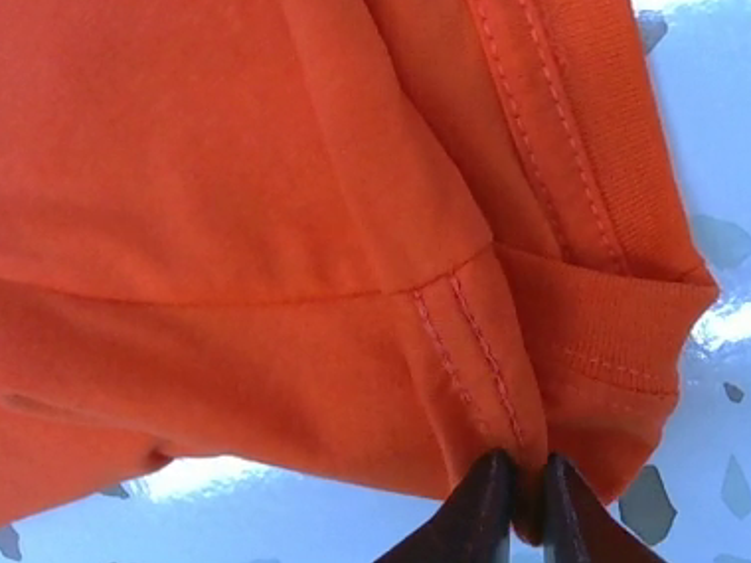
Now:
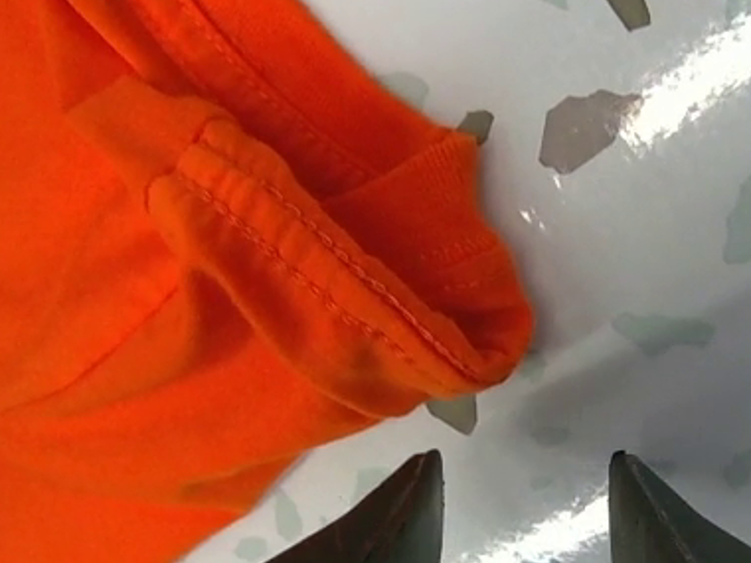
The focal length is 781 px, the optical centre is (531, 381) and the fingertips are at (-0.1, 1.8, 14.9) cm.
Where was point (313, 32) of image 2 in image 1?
[657, 150]
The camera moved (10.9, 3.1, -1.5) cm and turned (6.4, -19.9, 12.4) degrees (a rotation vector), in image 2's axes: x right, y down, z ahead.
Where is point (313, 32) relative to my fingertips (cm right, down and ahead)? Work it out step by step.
Same point in image 1: (657, 150)
Lens distortion: small
Without the rotation = (657, 150) rotated by (-6.4, 19.9, -12.4) degrees = (903, 168)
Disparity in x = 903 - 313 = 590 px
Pixels from centre = 903 - 531 = 372 px
Depth = (focal length · move right - pixels from centre · move ahead) / disparity = (781 · 10.9 - 372 · (-1.5)) / 590 = (8512.9 - (-558)) / 590 = 9070.9 / 590 = 15.4 cm
Right of the camera ≈ -4.4 cm
Down from the camera ≈ -7.0 cm
From the fingertips = (right, down, depth) - fingertips = (-4.4, -7.0, 15.4) - (-0.1, 1.8, 14.9) = (-4.3, -8.8, 0.5) cm
Between the fingers? no
